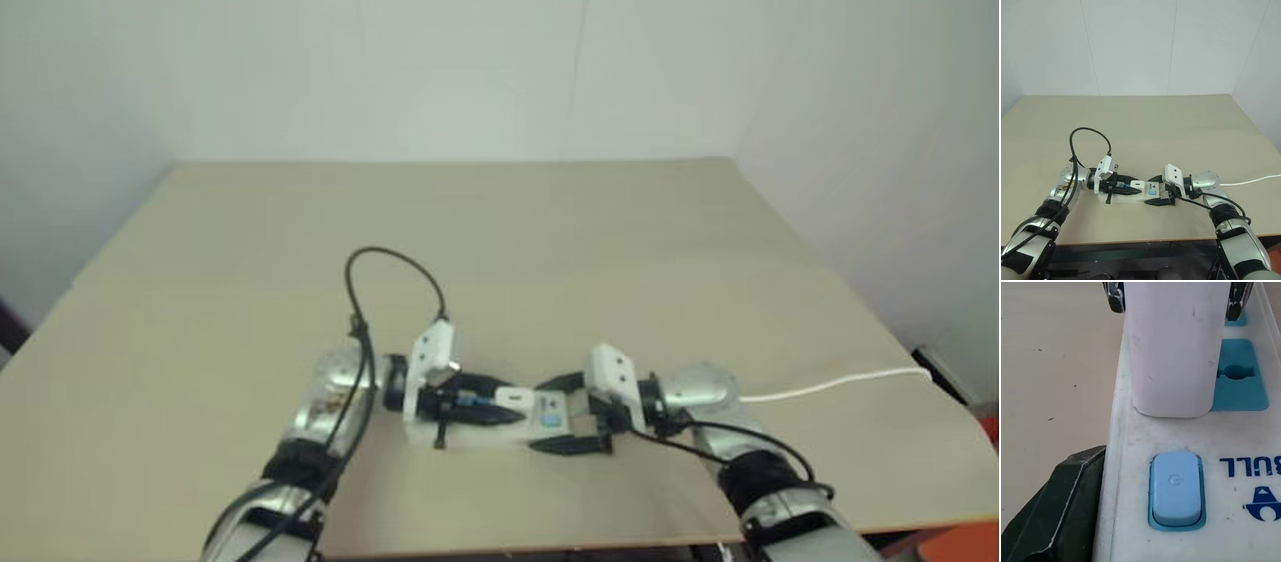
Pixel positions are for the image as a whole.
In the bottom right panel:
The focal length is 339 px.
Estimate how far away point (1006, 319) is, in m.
0.163
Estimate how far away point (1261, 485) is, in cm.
8.1
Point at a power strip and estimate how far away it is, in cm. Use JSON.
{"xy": [1272, 488], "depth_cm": 8.1}
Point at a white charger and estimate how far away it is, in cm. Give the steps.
Location: (1171, 325)
Endpoints: (1126, 319), (1225, 319)
Span in pixels = 1225 - 1126 = 99 px
Physical span ≈ 2.3 cm
Distance from the camera = focal length * physical span / span in pixels = 339 * 2.3 / 99 = 7.9 cm
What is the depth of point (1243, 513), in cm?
7.7
